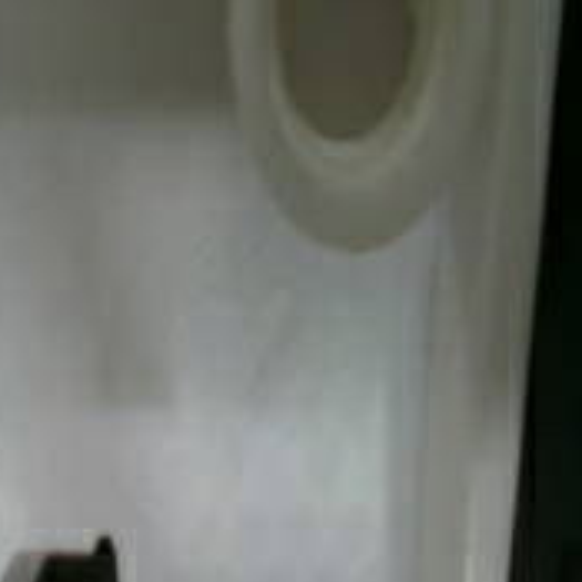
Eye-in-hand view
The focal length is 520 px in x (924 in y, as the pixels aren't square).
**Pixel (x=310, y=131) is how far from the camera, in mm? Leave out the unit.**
102

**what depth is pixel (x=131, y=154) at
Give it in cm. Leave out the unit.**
10.3

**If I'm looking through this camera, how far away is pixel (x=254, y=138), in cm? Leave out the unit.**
10.2

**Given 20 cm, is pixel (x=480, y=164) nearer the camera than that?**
yep

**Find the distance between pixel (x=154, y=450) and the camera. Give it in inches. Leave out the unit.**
4.5

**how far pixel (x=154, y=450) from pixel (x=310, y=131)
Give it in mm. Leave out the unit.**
51

